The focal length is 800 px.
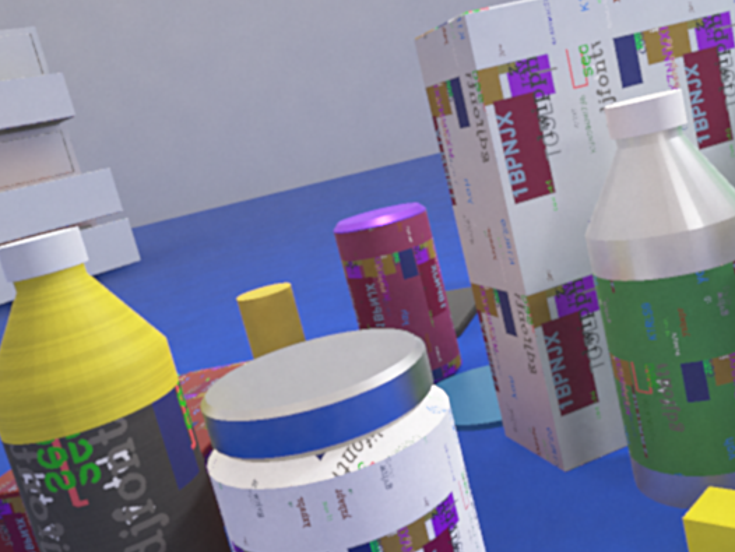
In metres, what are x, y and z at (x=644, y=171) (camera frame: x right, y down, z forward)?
(0.108, -0.041, 0.306)

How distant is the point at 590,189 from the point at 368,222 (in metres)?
0.19

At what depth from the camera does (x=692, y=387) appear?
12.08 inches

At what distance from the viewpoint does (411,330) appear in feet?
1.76

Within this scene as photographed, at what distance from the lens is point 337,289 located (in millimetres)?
990

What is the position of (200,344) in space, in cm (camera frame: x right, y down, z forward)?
(-18.2, 7.5, 87.7)

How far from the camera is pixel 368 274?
53.3cm

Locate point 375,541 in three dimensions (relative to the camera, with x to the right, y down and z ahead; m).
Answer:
(0.002, 0.069, 0.209)

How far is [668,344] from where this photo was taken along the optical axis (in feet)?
1.00

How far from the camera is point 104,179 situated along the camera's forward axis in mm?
1863

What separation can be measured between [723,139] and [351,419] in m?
0.28

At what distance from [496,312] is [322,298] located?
0.57 metres

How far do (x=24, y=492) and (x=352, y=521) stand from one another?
15.3cm

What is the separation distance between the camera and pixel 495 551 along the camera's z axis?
32.8 cm

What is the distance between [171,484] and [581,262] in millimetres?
205

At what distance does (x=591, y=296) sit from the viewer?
0.37 meters

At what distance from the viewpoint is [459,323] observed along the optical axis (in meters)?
0.66
